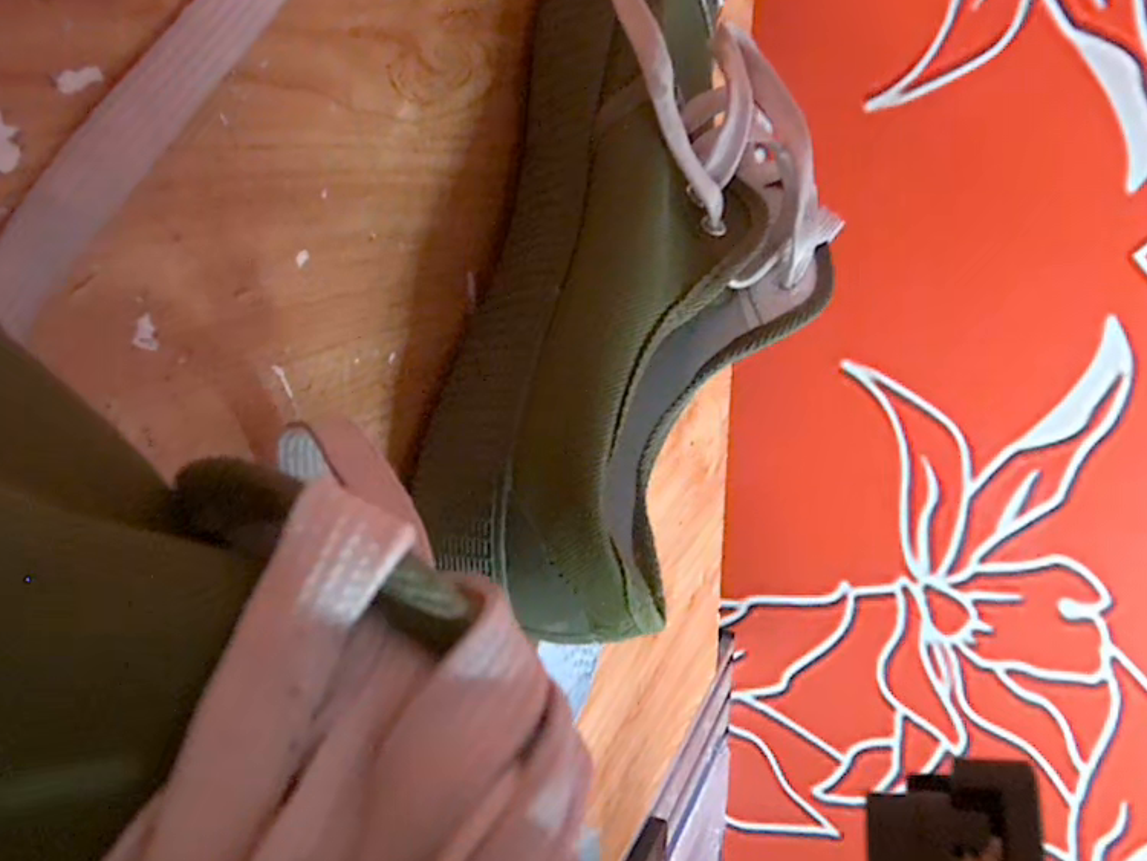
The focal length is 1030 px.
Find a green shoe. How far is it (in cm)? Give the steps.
Position in the image: (661, 265)
Edge pixels: (556, 639), (719, 16)
Apparent size = √((719 − 556)² + (639 − 16)²) = 644 px
True size ≈ 18.3 cm
Depth = focal length × true size ÷ apparent size = 1030 × 18.3 ÷ 644 = 29.3 cm
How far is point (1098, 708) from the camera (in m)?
0.709
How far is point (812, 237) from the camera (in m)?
0.330
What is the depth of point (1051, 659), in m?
0.715
